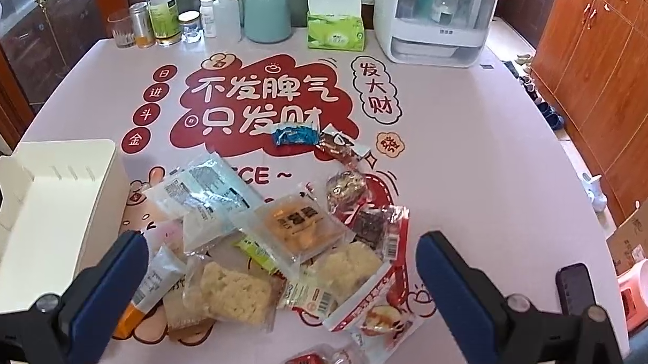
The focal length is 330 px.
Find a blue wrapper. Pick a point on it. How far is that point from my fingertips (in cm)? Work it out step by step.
Where the fingertips would meet: at (285, 228), depth ≈ 12.9 cm
Blue wrapper: at (294, 135), depth ≈ 50.8 cm
Forward = object depth - fingertip depth = 50.8 - 12.9 = 37.9 cm
Right of the fingertips ≈ 1.8 cm
Down from the fingertips ≈ -4.1 cm
Distance = √(forward² + right² + down²) = √(37.9² + 1.8² + (-4.1)²) = 38.2 cm
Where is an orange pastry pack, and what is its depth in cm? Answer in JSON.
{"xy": [299, 222], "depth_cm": 36.6}
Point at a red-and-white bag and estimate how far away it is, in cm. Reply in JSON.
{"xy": [372, 300], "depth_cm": 28.8}
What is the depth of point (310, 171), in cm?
48.5
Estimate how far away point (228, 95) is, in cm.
61.3
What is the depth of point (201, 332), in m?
0.319
